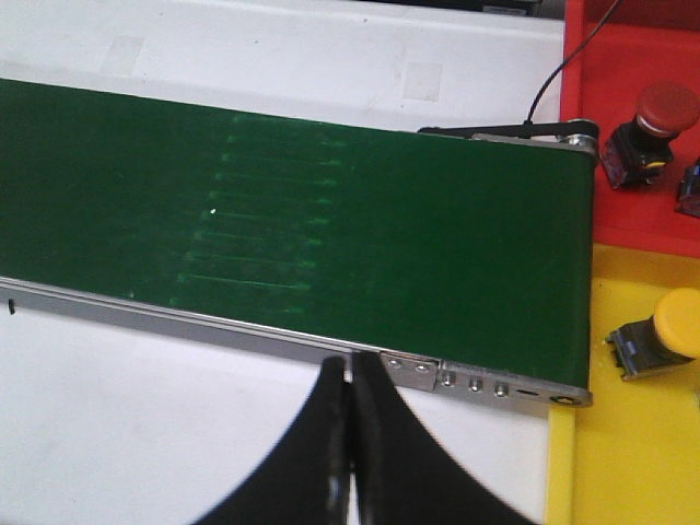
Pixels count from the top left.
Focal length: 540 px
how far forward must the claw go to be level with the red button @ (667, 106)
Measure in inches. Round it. 10 inches
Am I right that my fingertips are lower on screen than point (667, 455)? no
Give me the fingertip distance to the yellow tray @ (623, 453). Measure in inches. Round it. 11 inches
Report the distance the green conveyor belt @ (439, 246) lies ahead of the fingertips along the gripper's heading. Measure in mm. 204 millimetres
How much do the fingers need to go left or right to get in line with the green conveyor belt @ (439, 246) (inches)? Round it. 2 inches right
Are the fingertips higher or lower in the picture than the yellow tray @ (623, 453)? higher
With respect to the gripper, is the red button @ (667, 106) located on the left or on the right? right
